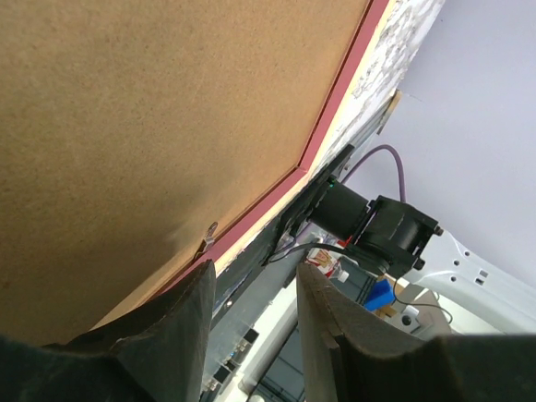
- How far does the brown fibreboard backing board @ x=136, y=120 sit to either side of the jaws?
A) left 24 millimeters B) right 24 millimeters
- A) left 24 millimeters
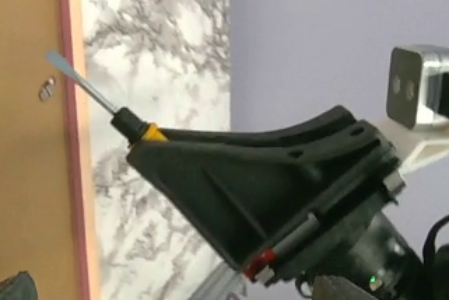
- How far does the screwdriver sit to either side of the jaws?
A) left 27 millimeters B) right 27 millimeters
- A) left 27 millimeters
